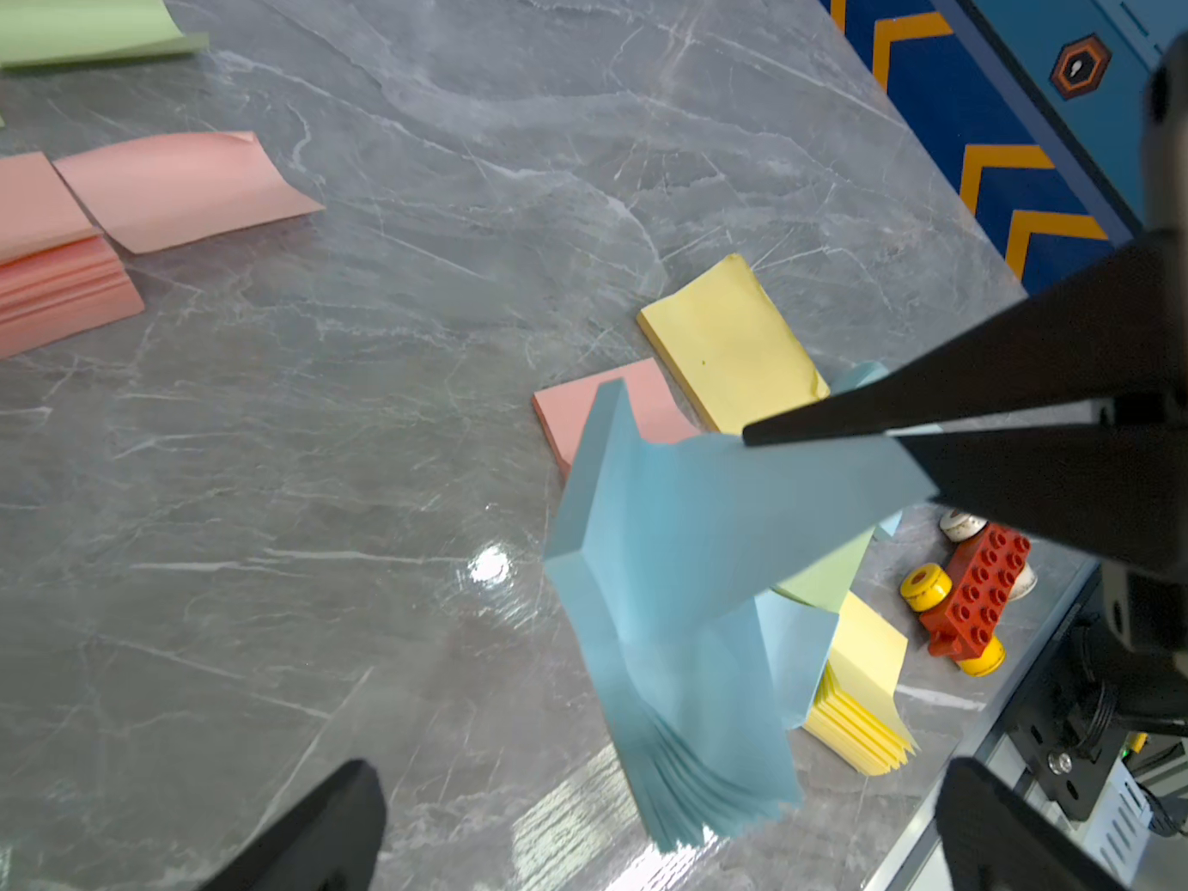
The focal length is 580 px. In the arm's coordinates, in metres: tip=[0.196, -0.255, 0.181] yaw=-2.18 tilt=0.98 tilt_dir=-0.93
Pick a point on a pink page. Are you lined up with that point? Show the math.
Pink page: at (180, 187)
Where the gripper would land if it went straight down: (621, 784)
Offset right in the picture: about -0.167 m
Offset up in the picture: about 0.226 m
Picture right, in the arm's axes = (cos(yaw), sin(yaw)) = (cos(-2.18), sin(-2.18)) = (-0.572, -0.820)
Picture up, in the arm's axes = (-sin(yaw), cos(yaw)) = (0.820, -0.572)
Move = offset right * picture right + offset up * picture up = -0.167 * (-0.572, -0.820) + 0.226 * (0.820, -0.572) = (0.281, 0.008) m
Goal = tip + move = (0.196, -0.255) + (0.281, 0.008) = (0.477, -0.247) m
Length of the move = sqrt(0.281^2 + 0.008^2) = 0.281 m
Lined up (within 0.02 m)? 0.281 >= 0.02, so no
